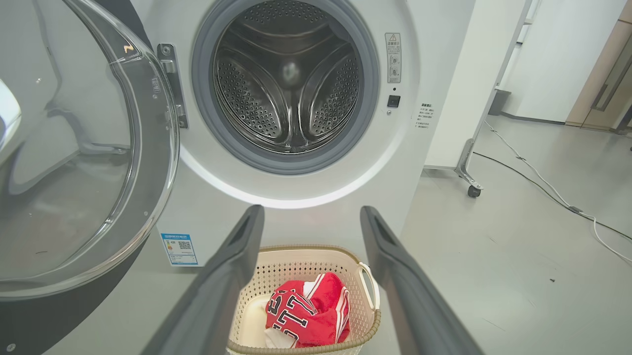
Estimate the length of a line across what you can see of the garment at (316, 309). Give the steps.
Physical size: about 16.8 cm
Edge pixels: (267, 314), (349, 306)
Size in the image = sqrt((349 - 267)^2 + (314 - 306)^2) = 82 px
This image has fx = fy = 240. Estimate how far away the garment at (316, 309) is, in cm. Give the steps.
Distance = focal length * physical size / size in the image = 240 * 16.8 / 82 = 49.2 cm
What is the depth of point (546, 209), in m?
1.096
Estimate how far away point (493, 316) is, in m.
0.601
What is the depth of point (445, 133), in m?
1.125
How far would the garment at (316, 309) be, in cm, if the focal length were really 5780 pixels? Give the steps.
Distance = focal length * physical size / size in the image = 5780 * 16.8 / 82 = 1184.2 cm
